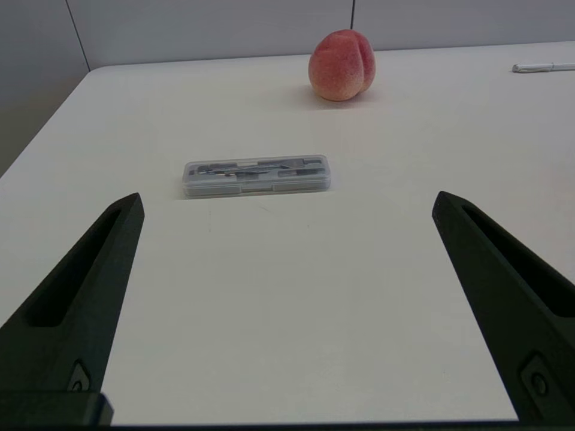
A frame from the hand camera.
The estimated depth of the spot at (x=215, y=395) from the camera is 199 millimetres.
The depth at the spot at (x=315, y=195) is 329 millimetres.
Between the spot at (x=315, y=195) and the spot at (x=540, y=171), the distance is 201 millimetres.
The estimated depth of the spot at (x=159, y=338) from the camera is 224 millimetres.
The z-distance from the camera to the spot at (x=561, y=360) is 73 millimetres.
As far as I can tell, the spot at (x=286, y=331) is 229 millimetres from the camera.
Relative to the camera, the spot at (x=171, y=205) sits at a depth of 321 millimetres.
